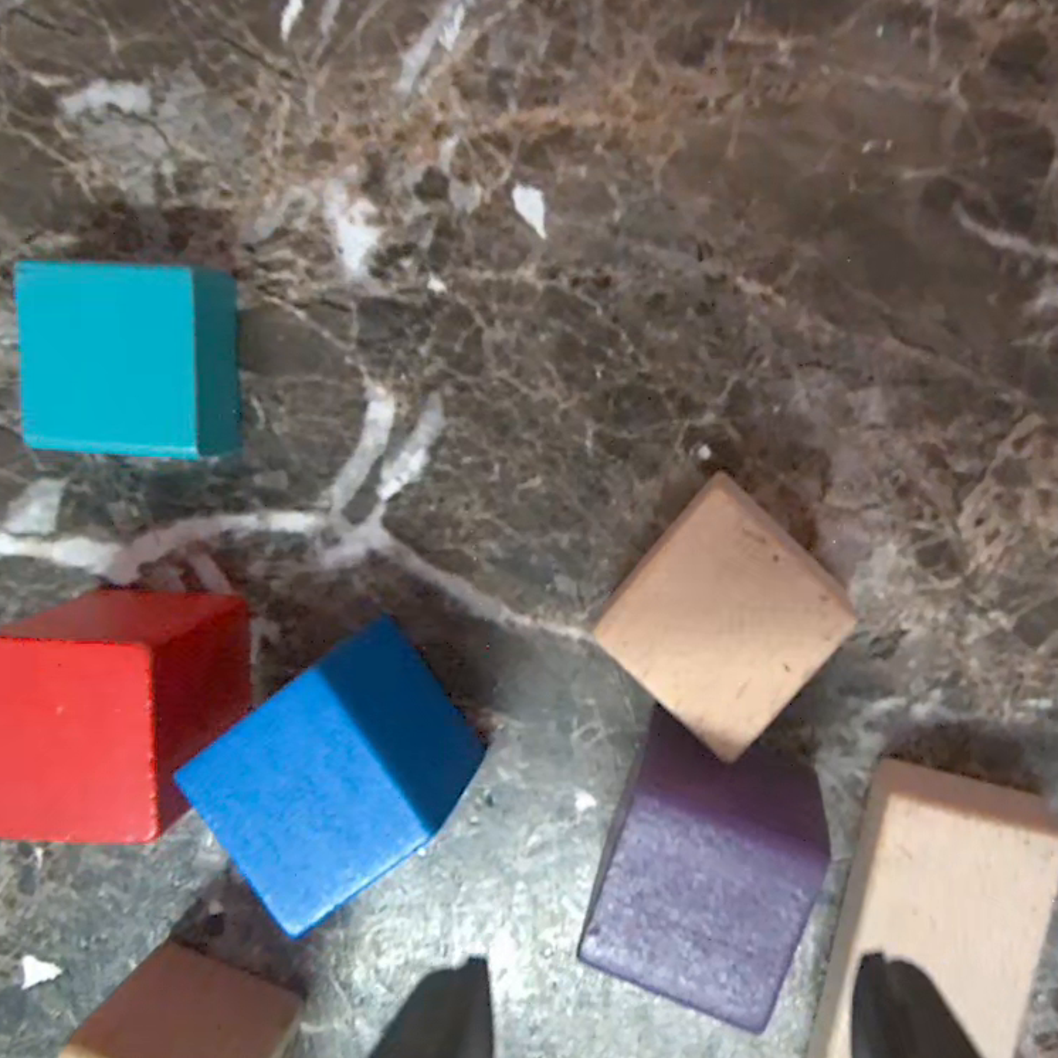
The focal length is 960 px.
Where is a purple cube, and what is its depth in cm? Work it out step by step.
Position in the image: (704, 877)
Edges: (610, 836), (815, 908)
Size in pixels = √((815 - 610)² + (908 - 836)²) = 217 px
Physical size ≈ 3.1 cm
Depth = focal length × physical size / size in pixels = 960 × 3.1 / 217 = 13.7 cm
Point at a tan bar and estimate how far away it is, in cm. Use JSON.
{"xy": [939, 929], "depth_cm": 15.3}
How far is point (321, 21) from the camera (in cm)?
15.8
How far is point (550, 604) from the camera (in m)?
0.167
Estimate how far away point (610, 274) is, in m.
0.159
